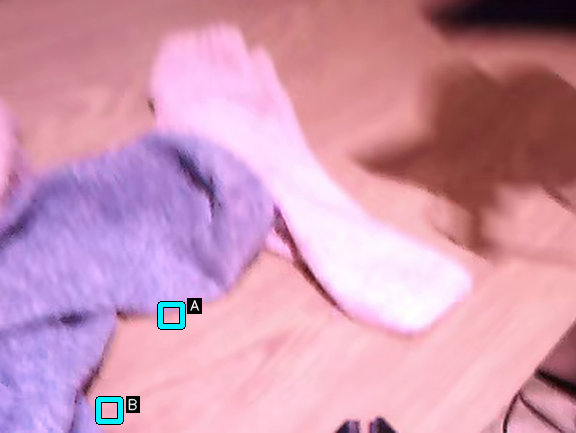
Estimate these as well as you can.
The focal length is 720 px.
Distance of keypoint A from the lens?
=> 331 millimetres
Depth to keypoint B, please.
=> 294 millimetres
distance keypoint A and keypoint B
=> 54 millimetres
